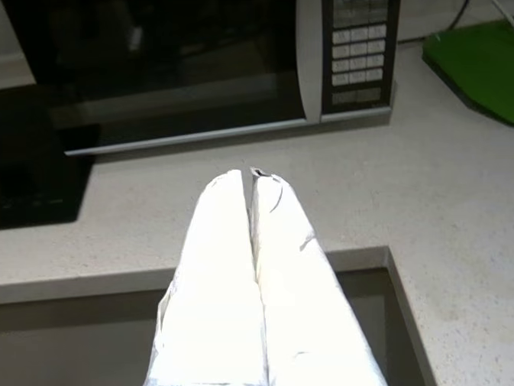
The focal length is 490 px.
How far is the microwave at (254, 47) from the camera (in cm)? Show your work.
Real span ≈ 48.3 cm
Endpoints: (21, 47), (395, 47)
Apparent span = 395 - 21 = 374 px
Depth = focal length × real span / apparent span = 490 × 48.3 / 374 = 63.3 cm
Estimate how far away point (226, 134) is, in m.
0.730
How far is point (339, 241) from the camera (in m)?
0.585
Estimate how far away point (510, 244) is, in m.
0.544
